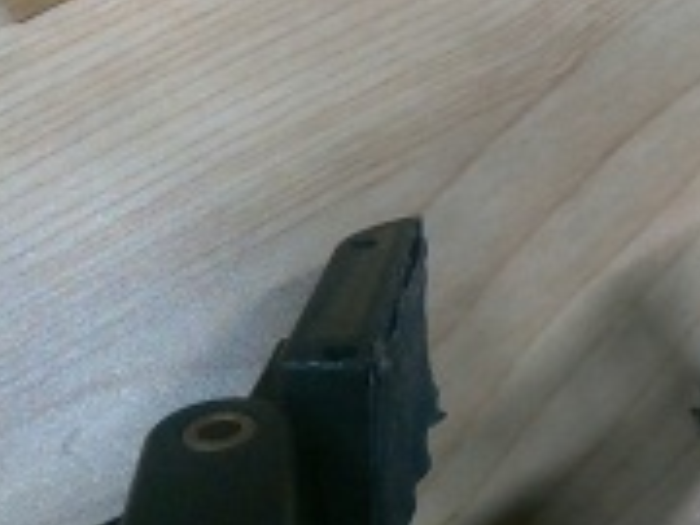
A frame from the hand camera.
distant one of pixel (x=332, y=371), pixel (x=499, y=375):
pixel (x=499, y=375)
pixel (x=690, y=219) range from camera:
113 mm
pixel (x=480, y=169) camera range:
120 mm
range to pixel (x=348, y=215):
120 mm
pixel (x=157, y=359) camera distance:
117 mm
